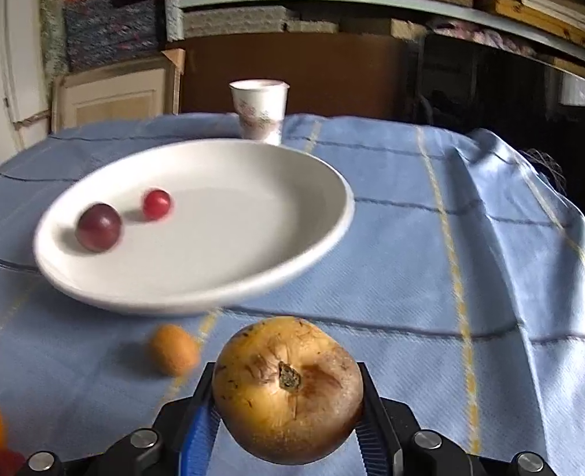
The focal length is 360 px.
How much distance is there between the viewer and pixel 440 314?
216 millimetres

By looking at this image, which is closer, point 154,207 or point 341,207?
point 341,207

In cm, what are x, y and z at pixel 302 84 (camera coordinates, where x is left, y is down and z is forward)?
(-3.8, -55.3, 120.2)

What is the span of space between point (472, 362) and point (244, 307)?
0.474 feet

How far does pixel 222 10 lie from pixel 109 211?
1251 mm

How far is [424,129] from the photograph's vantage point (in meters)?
0.543

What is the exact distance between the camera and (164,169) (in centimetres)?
35.9

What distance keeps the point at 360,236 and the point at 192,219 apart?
0.467 ft

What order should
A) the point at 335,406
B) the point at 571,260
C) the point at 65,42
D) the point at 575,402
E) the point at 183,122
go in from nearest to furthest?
the point at 335,406, the point at 575,402, the point at 571,260, the point at 183,122, the point at 65,42

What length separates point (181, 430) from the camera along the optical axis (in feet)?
0.249

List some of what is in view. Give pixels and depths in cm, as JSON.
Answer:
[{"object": "small red cherry tomato", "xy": [157, 204], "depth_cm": 28.4}, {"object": "dry stem", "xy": [289, 377], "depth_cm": 9.1}, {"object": "small tan round fruit", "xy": [173, 349], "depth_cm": 16.4}, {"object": "dark red plum", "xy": [99, 235], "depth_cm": 24.0}, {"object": "large white oval dish", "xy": [286, 235], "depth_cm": 27.8}, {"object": "white paper cup", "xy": [260, 110], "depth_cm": 44.2}]

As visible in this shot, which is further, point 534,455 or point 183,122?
point 183,122

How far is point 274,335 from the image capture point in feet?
0.323

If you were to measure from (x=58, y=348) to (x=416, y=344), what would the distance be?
22.3cm

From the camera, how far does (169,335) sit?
0.548 feet

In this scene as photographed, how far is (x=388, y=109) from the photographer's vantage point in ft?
3.876

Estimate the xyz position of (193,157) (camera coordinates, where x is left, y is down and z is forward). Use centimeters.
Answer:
(10.6, -8.9, 37.1)

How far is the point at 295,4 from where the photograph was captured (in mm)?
1161
